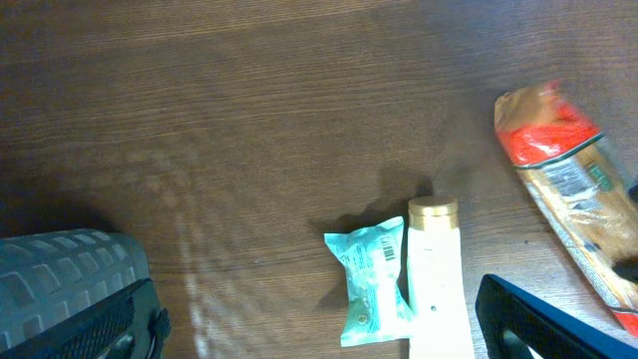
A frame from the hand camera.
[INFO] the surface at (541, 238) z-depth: 35.3 centimeters.
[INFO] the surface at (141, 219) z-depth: 37.4 centimeters.
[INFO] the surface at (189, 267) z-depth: 37.4 centimeters.
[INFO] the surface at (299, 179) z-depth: 36.4 centimeters.
